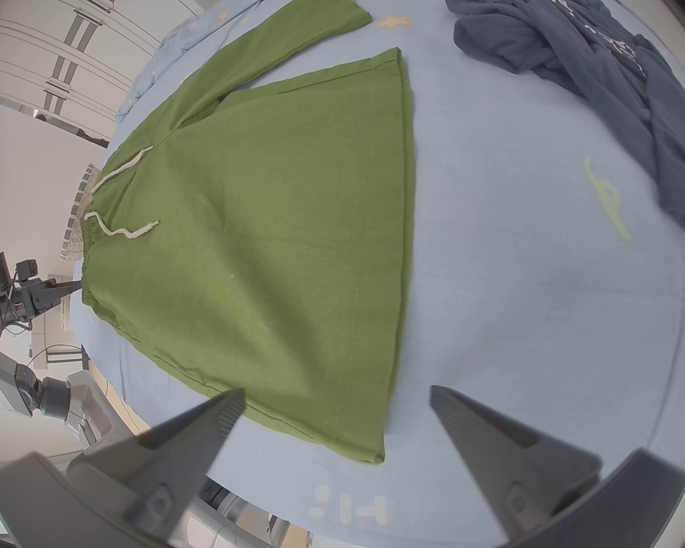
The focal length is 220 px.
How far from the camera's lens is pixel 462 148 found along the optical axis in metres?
0.10

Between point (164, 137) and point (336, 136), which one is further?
point (164, 137)

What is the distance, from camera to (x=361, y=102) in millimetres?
123

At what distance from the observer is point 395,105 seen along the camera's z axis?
115 mm

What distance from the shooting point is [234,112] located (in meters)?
0.16

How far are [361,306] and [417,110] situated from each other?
4.95 inches

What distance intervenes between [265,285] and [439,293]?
0.313ft

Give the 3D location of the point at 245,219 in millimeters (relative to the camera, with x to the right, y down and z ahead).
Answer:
(-68, -39, 144)

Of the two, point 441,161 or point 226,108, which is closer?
point 441,161

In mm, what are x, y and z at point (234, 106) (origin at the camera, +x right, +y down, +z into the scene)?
(-100, -159, 163)

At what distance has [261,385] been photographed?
115 millimetres

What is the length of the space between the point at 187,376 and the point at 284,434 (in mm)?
92

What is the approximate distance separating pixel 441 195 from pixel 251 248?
117 mm

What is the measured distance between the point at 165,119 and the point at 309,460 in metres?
0.44

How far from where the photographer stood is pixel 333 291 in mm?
112

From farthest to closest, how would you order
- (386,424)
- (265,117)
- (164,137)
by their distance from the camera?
(164,137) → (265,117) → (386,424)

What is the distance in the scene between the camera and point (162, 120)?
0.23 metres

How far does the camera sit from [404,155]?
0.365ft

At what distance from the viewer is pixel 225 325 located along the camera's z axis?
0.13 metres

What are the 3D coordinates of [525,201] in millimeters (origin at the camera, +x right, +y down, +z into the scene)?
(94, -38, 91)

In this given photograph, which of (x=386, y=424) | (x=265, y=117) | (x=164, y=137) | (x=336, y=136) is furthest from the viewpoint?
(x=164, y=137)

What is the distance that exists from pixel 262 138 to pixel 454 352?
0.19 meters

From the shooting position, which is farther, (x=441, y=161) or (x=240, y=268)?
(x=240, y=268)
